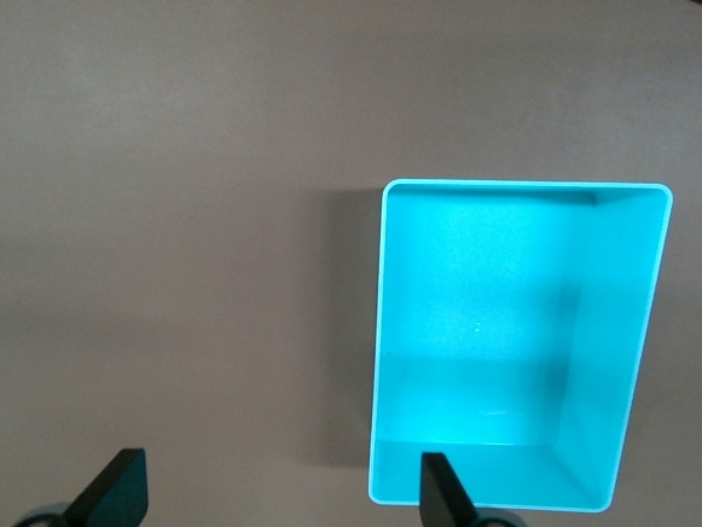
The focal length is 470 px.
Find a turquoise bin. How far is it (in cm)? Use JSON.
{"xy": [515, 296], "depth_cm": 50.8}
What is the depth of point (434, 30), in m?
0.46
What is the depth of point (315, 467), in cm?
58.0
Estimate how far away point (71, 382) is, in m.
0.57
